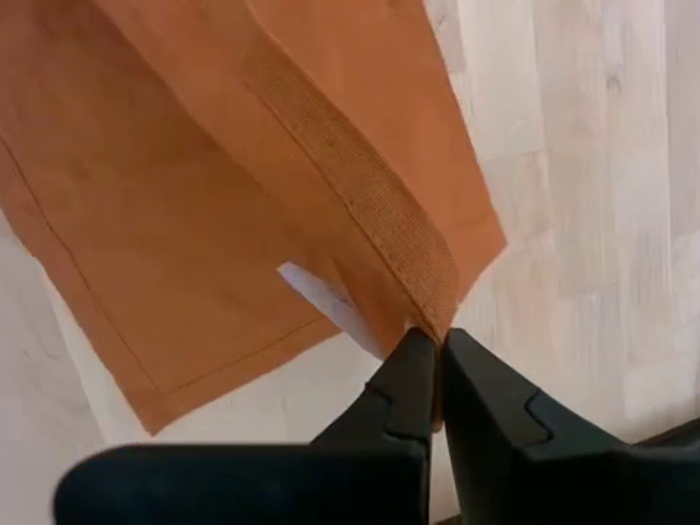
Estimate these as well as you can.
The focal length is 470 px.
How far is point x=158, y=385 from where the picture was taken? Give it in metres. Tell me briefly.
Along the camera's viewing axis, point x=158, y=385 is 0.252 m out.
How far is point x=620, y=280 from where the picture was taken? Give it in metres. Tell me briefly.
Along the camera's viewing axis, point x=620, y=280 is 0.304 m out.
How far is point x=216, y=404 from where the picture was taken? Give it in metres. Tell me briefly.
Along the camera's viewing axis, point x=216, y=404 is 0.263 m out.
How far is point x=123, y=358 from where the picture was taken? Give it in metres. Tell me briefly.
Along the camera's viewing axis, point x=123, y=358 is 0.247 m out.
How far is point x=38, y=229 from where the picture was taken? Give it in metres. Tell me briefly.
Along the camera's viewing axis, point x=38, y=229 is 0.231 m out.
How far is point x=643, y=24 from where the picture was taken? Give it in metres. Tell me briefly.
Along the camera's viewing axis, point x=643, y=24 is 0.273 m out.
